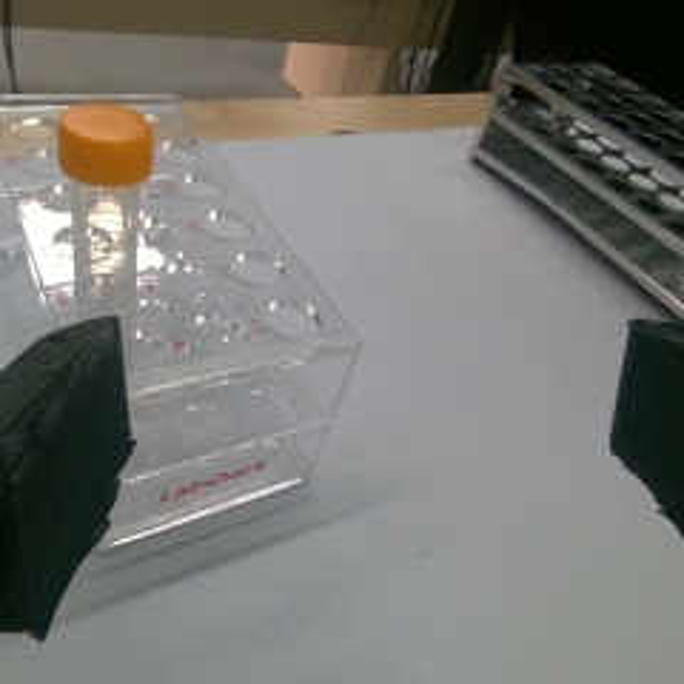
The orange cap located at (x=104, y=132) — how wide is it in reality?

About 20mm across.

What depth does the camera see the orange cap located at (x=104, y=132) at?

Approximately 135mm.

